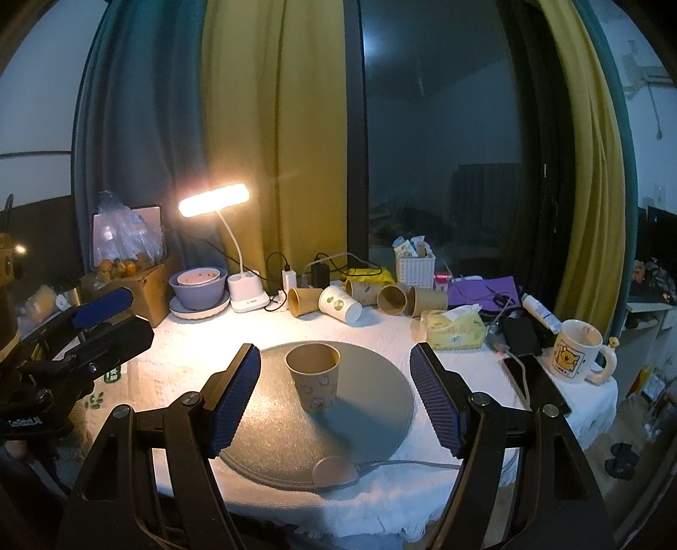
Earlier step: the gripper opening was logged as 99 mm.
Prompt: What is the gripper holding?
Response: The gripper is open and holding nothing.

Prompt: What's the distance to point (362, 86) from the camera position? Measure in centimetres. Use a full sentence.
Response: In this image, the depth of point (362, 86) is roughly 60.8 cm.

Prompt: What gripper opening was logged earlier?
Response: 99 mm

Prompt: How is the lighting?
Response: Dim, with one bright warm lamp.

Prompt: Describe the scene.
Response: A cloth-covered table stands by a dark window with yellow and blue-green curtains. A paper cup sits on a round grey board in the middle, with more cups, a lit desk lamp, a tissue pack and a mug around it. Black gripper fingers reach in from the bottom, and another dark robotic device is at the left.

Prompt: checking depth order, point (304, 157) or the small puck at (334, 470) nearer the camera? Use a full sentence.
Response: Of point (304, 157) and the small puck at (334, 470), the one in front from the camera's view is the small puck at (334, 470).

